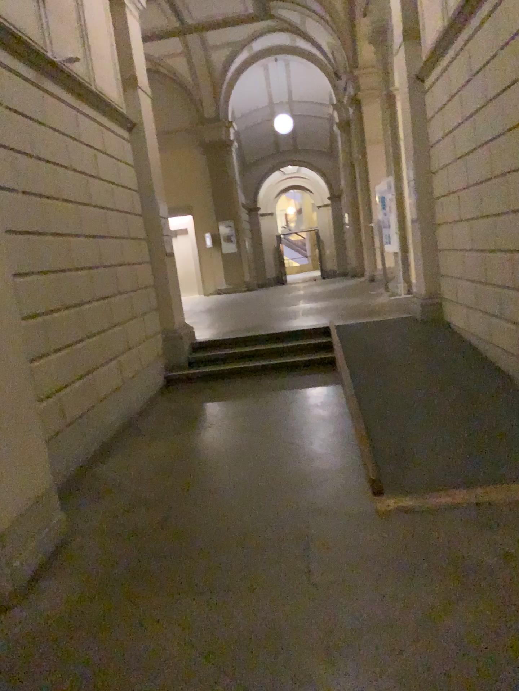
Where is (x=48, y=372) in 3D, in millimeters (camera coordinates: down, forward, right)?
(239, 3949, -1445)

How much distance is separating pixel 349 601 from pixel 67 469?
236 cm

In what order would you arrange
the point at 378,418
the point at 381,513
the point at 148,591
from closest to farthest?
1. the point at 148,591
2. the point at 381,513
3. the point at 378,418

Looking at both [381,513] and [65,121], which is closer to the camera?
[381,513]

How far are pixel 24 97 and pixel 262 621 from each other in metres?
3.67

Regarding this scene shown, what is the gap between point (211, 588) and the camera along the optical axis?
2.47 m

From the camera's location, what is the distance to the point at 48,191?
4.19m

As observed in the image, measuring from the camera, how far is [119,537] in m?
3.05

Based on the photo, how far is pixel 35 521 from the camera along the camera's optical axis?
2781mm

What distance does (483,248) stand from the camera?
4.73m

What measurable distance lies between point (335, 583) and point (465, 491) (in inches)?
40.4

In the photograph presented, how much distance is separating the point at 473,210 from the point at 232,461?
2922 mm

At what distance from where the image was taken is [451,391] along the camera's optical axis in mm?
4395

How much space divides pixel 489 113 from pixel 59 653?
4.37 m

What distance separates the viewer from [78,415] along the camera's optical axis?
4301mm

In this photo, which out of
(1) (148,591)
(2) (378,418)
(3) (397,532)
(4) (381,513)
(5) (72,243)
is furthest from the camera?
(5) (72,243)

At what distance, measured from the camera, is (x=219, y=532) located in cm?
297

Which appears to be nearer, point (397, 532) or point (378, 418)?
point (397, 532)

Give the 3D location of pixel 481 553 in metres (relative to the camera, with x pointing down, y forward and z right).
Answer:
(0.93, 2.48, 0.96)

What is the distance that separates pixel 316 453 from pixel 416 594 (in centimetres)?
168

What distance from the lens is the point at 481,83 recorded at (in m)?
4.41

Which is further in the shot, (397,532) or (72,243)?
(72,243)

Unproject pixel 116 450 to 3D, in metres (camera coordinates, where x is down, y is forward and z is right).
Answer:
(0.89, 4.51, -1.12)
